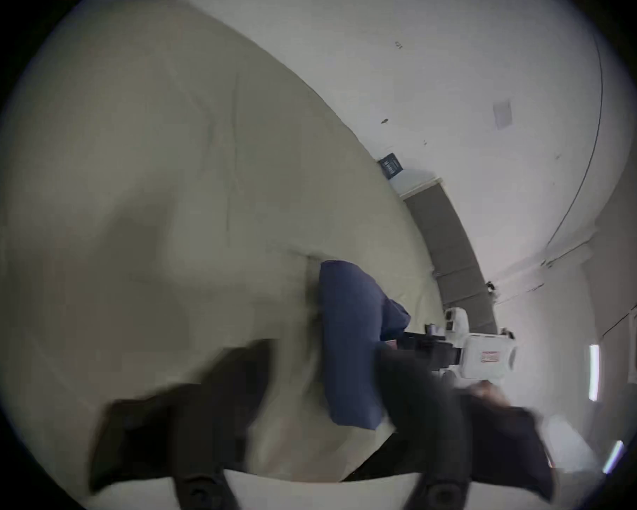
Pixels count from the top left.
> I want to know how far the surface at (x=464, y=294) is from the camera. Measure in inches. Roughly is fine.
33 in
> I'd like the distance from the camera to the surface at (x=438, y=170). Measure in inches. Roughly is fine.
46 in
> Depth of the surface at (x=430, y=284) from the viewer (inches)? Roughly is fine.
33 in
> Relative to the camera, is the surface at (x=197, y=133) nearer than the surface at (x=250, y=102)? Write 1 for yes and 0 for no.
1
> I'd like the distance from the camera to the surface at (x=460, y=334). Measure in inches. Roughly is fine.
9 in
